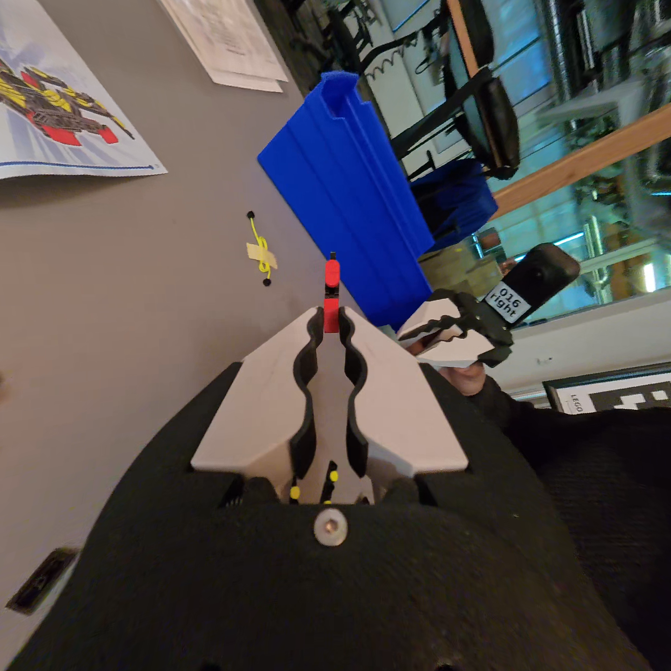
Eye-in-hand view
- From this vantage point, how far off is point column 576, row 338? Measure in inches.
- Approx. 98.7 in.
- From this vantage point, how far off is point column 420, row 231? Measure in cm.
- Approx. 50.4 cm.
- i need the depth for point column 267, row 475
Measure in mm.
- Approx. 65 mm.
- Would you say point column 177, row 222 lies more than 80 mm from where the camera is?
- Yes.
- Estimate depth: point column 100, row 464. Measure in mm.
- Approx. 126 mm.
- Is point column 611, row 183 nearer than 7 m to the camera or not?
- Yes.
